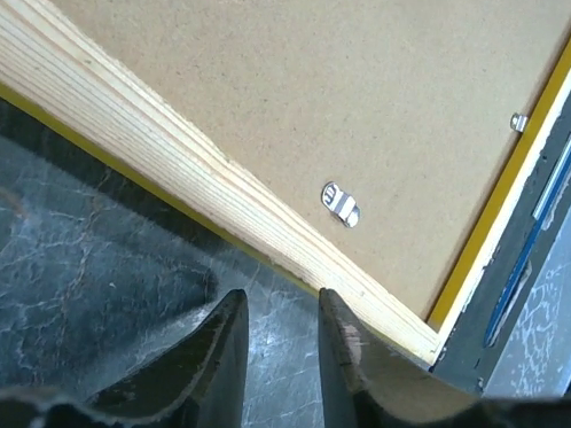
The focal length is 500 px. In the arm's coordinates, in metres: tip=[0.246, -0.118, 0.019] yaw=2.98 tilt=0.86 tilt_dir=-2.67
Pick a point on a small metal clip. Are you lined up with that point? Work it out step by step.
Small metal clip: pixel (338, 202)
Spot straight below the gripper: (247, 282)
Offset right in the picture ≈ 0.034 m
Offset up in the picture ≈ 0.021 m
Picture right, in the arm's axes = (cos(yaw), sin(yaw)) = (cos(2.98), sin(2.98)) = (-0.987, 0.161)
Picture up, in the arm's axes = (-sin(yaw), cos(yaw)) = (-0.161, -0.987)
Move = offset right × picture right + offset up × picture up = 0.034 × (-0.987, 0.161) + 0.021 × (-0.161, -0.987) = (-0.037, -0.015) m
Goal = tip + move = (0.246, -0.118) + (-0.037, -0.015) = (0.209, -0.133) m
Distance to move = √((-0.037)² + (-0.015)²) = 0.040 m
Lined up (within 0.02 m)? 0.040 ≥ 0.02, so no
